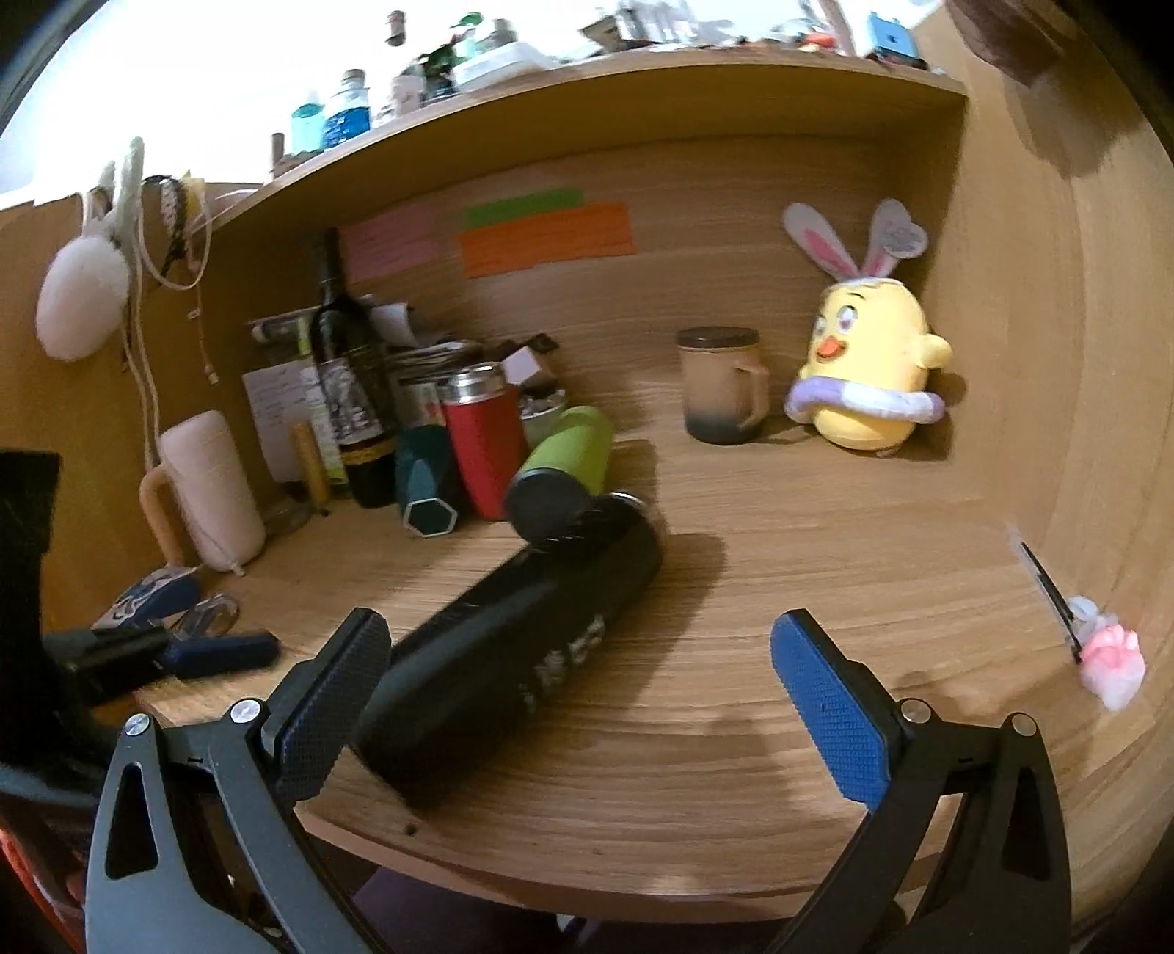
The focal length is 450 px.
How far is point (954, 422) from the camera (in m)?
0.33
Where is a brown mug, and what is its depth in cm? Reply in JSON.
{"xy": [727, 379], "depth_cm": 42.6}
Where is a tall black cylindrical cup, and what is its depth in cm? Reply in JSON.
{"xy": [483, 664], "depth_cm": 16.5}
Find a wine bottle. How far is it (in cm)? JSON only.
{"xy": [344, 343], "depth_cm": 37.9}
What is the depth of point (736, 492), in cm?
37.2
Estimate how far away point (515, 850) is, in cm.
13.3
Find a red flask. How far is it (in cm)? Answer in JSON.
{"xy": [483, 415], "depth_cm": 34.5}
